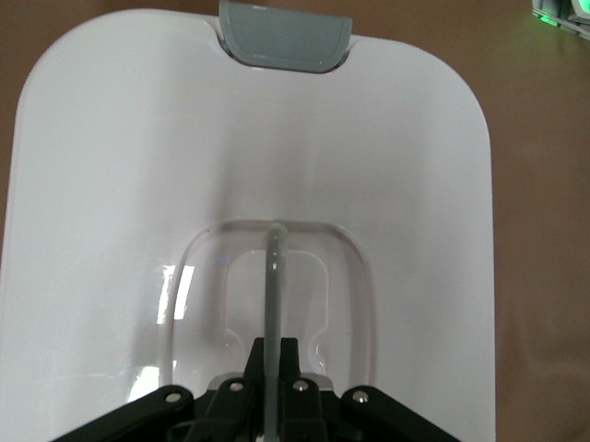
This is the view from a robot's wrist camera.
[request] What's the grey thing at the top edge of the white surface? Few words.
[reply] a grey latch or clip
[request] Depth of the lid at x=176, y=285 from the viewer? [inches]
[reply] 7.3 in
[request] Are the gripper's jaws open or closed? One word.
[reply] Closed
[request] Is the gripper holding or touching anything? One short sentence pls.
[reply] It looks closed on the upright clear handle or ridge in the middle of the white lid.
